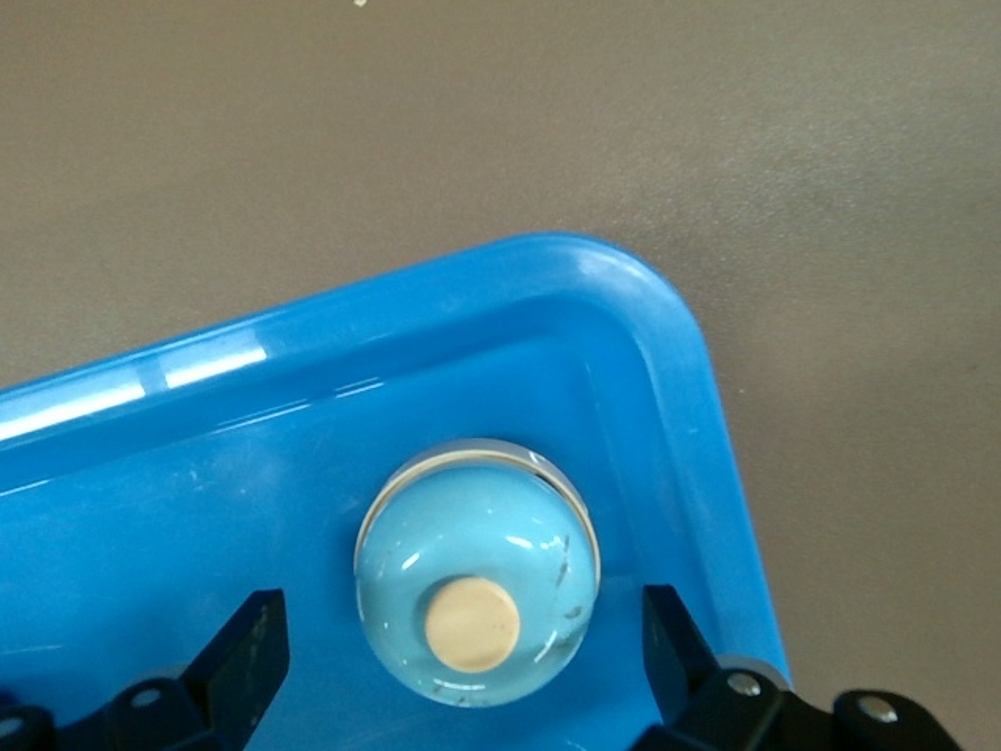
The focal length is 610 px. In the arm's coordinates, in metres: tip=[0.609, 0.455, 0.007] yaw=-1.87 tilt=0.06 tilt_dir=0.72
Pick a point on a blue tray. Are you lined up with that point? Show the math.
Blue tray: pixel (687, 360)
Where the gripper would land: (464, 598)
Error right in the picture ≈ 0.053 m
Error up in the picture ≈ 0.066 m
Picture right, in the arm's axes = (cos(yaw), sin(yaw)) = (cos(-1.87), sin(-1.87)) = (-0.295, -0.956)
Picture up, in the arm's axes = (-sin(yaw), cos(yaw)) = (0.956, -0.295)
Move = error right * picture right + error up * picture up = 0.053 * (-0.295, -0.956) + 0.066 * (0.956, -0.295) = (0.047, -0.070) m
New position = tip + move = (0.609, 0.455) + (0.047, -0.070) = (0.656, 0.385) m
Distance to move = sqrt(0.047^2 + (-0.070)^2) = 0.084 m
Lined up (within 0.02 m)? 0.084 >= 0.02, so no
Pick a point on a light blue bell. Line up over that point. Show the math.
Light blue bell: pixel (477, 571)
Where the gripper would land: (464, 598)
Error right in the picture ≈ 0.007 m
Error up in the picture ≈ 0.021 m
Picture right, in the arm's axes = (cos(yaw), sin(yaw)) = (cos(-1.87), sin(-1.87)) = (-0.295, -0.956)
Picture up, in the arm's axes = (-sin(yaw), cos(yaw)) = (0.956, -0.295)
Move = error right * picture right + error up * picture up = 0.007 * (-0.295, -0.956) + 0.021 * (0.956, -0.295) = (0.018, -0.013) m
New position = tip + move = (0.609, 0.455) + (0.018, -0.013) = (0.627, 0.442) m
Distance to move = sqrt(0.018^2 + (-0.013)^2) = 0.022 m
Lined up already (within 0.02 m)? 0.022 >= 0.02, so no
